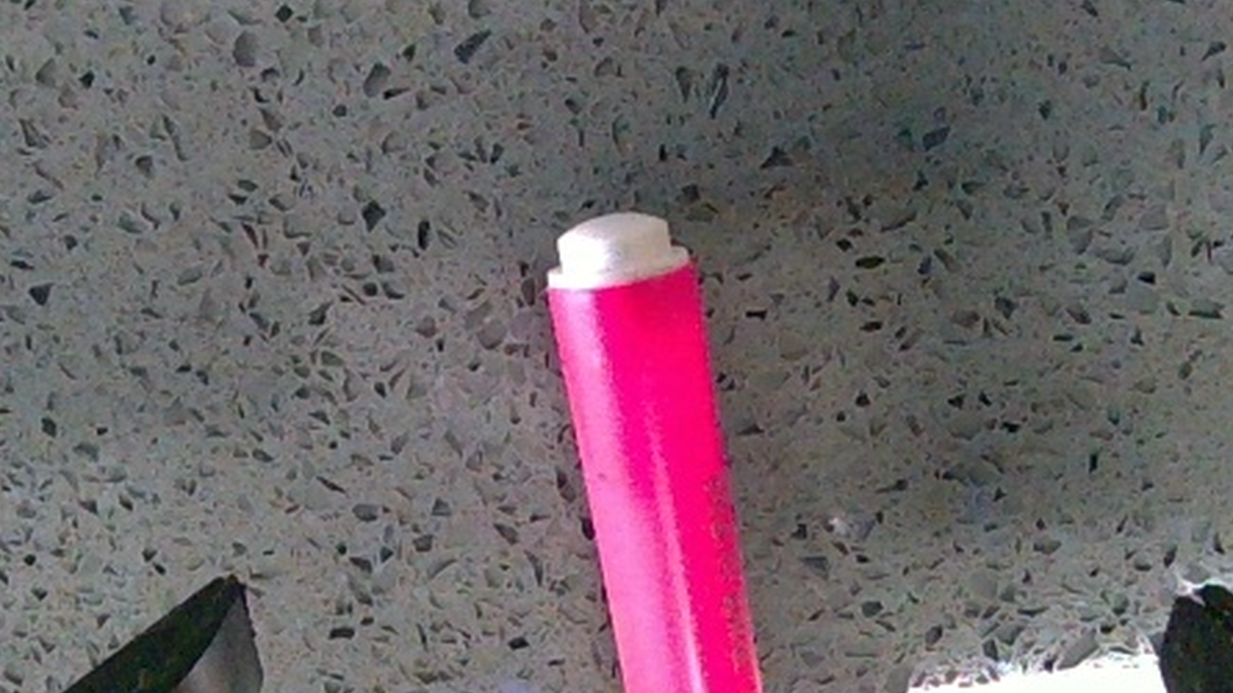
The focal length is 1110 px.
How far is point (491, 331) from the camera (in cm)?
12.6
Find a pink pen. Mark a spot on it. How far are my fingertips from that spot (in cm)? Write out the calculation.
Where the fingertips would meet: at (688, 615), depth ~ 10.0 cm
Pink pen: at (630, 320), depth ~ 11.2 cm
Forward = object depth - fingertip depth = 11.2 - 10.0 = 1.2 cm
Right of the fingertips ~ -0.5 cm
Down from the fingertips ~ -2.7 cm
Distance = sqrt(forward**2 + right**2 + down**2) = sqrt(1.2**2 + (-0.5)**2 + (-2.7)**2) = 3.0 cm
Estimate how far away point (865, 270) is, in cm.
12.0
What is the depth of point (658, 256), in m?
0.11
